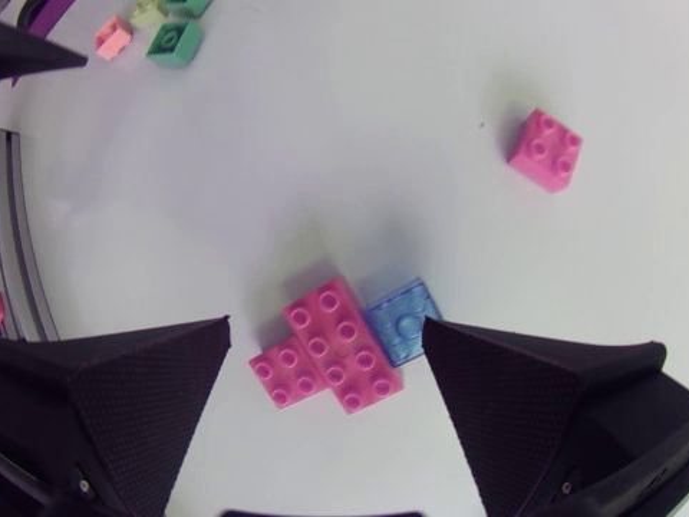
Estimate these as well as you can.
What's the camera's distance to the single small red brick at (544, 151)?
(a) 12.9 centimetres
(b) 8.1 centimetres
a
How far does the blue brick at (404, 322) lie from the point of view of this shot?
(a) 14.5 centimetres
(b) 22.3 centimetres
a
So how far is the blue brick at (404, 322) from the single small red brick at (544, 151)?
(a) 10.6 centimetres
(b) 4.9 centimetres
a
